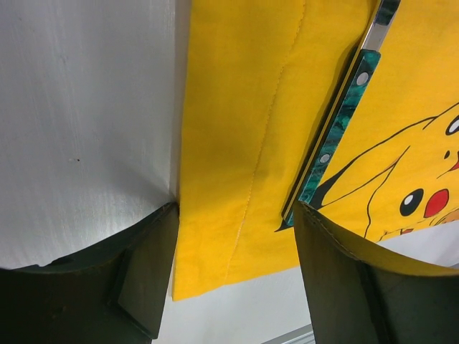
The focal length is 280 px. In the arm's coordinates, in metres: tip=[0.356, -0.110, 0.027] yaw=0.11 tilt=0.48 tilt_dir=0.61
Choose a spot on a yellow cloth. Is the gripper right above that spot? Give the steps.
Yellow cloth: at (267, 60)
Spot straight below the gripper: (227, 197)
Error right in the image ~ 0.017 m
Error up in the image ~ 0.073 m
Image right, in the arm's axes = (cos(yaw), sin(yaw)) = (cos(0.11), sin(0.11)) = (0.994, 0.110)
Image up, in the arm's axes = (-sin(yaw), cos(yaw)) = (-0.110, 0.994)
Move = error right * image right + error up * image up = 0.017 * (0.994, 0.110) + 0.073 * (-0.110, 0.994) = (0.009, 0.074) m
Goal = tip + move = (0.356, -0.110) + (0.009, 0.074) = (0.365, -0.036) m
Distance to move = sqrt(0.009**2 + 0.074**2) = 0.075 m
Lined up (within 0.02 m)? 0.075 >= 0.02, so no
